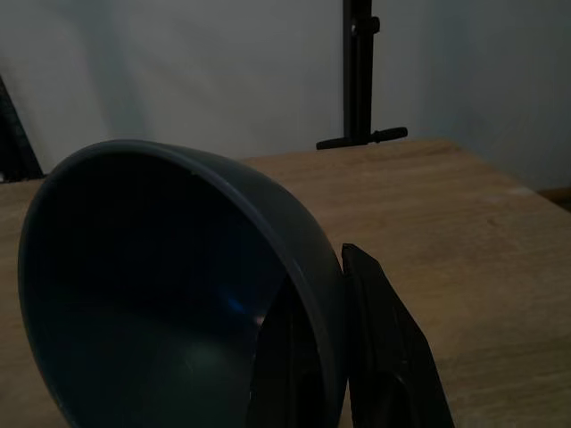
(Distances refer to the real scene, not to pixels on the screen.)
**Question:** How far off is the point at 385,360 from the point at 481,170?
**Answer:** 49.2 cm

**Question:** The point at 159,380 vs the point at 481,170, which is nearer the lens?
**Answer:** the point at 159,380

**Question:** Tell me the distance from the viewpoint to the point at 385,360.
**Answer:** 6.2 cm

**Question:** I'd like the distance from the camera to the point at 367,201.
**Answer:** 43.2 cm

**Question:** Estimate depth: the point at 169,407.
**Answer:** 11.0 cm

